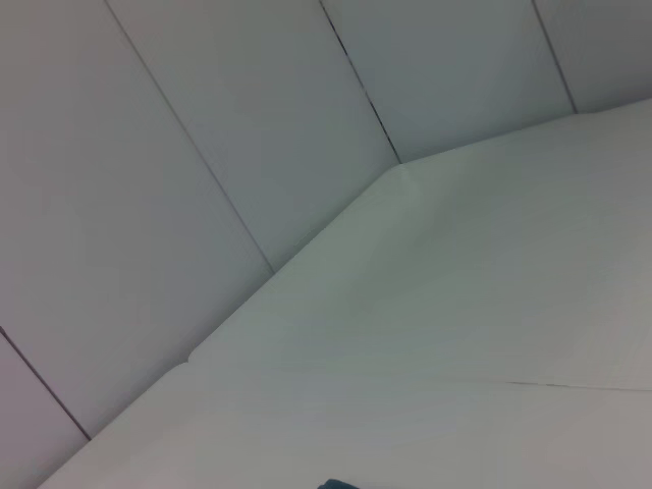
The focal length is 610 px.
Query: Distance of pixel (481, 246) relative to pixel (454, 79)? In mm, please. Digits only.
Result: 435
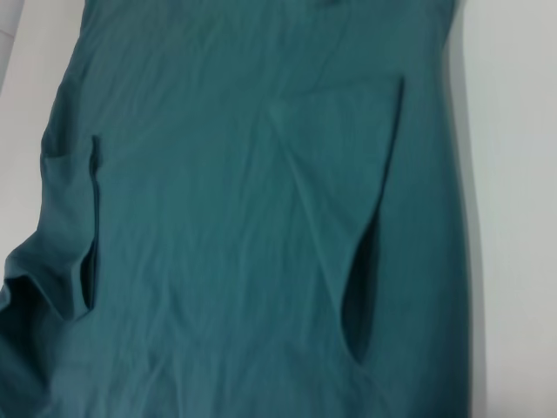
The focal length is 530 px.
Query: Distance of pixel (227, 320) relative to pixel (497, 34)? In mm, please. Digits only.
Result: 204
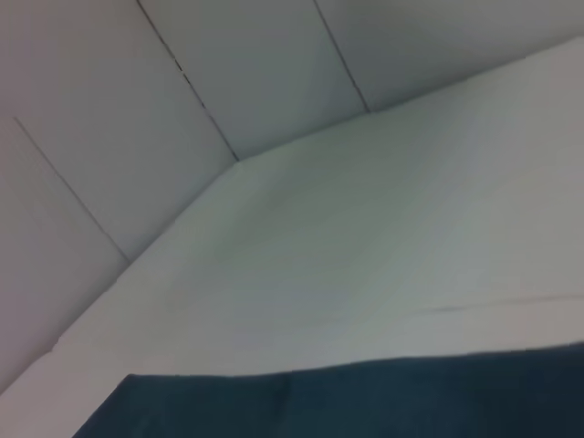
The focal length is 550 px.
Query: Distance of pixel (249, 178) relative to pixel (337, 242)? In mm, please. Digits only.
Result: 484
